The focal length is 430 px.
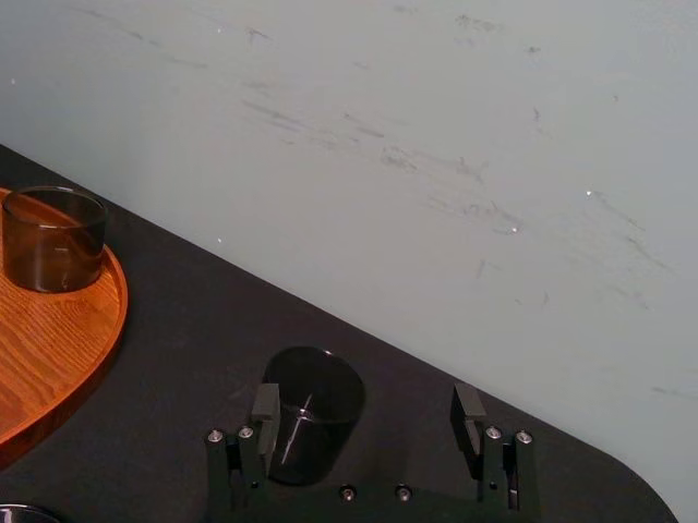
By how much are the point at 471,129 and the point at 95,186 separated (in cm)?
42.7

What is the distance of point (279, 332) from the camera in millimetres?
397

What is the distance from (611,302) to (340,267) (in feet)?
0.83

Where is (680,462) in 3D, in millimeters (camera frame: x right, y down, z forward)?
(317, 188, 411)

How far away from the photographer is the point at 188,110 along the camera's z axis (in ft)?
1.43

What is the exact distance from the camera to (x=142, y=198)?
488 millimetres

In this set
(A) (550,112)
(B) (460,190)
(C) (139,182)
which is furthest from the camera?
(C) (139,182)

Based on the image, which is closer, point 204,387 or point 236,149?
point 204,387

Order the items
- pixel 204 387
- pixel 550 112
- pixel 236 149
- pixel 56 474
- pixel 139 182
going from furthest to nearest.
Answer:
pixel 139 182 → pixel 236 149 → pixel 550 112 → pixel 204 387 → pixel 56 474

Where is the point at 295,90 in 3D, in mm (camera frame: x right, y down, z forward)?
(-52, -165, 397)

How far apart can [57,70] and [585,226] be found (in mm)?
562

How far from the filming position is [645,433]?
41.1 centimetres

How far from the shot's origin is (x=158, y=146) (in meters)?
0.46

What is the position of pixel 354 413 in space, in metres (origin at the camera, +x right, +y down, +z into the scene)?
(0.002, 0.092, 0.270)

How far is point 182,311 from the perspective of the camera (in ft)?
1.23

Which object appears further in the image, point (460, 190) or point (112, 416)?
point (460, 190)

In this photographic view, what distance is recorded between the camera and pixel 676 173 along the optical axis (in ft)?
1.09

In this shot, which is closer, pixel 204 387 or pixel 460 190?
pixel 204 387

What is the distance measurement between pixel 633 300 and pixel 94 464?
16.58 inches

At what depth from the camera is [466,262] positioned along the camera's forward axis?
1.328 ft

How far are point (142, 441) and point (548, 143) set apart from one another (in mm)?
368

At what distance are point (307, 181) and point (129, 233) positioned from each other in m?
0.20

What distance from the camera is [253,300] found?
426 millimetres
